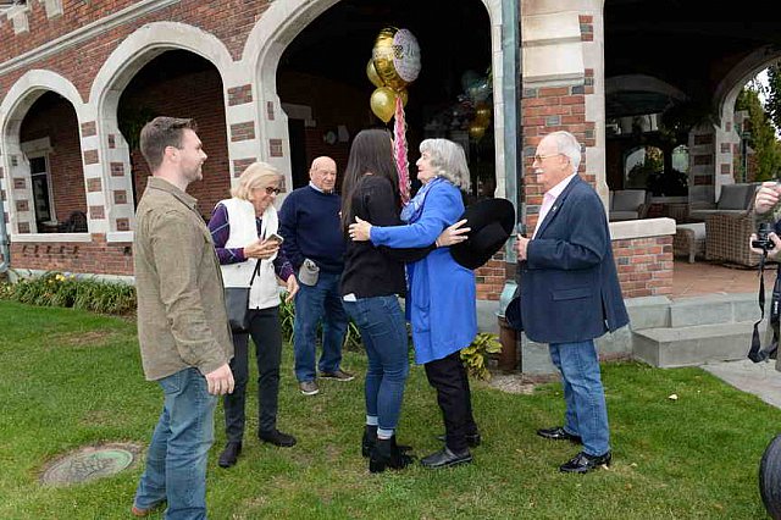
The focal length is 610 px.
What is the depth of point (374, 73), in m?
6.902
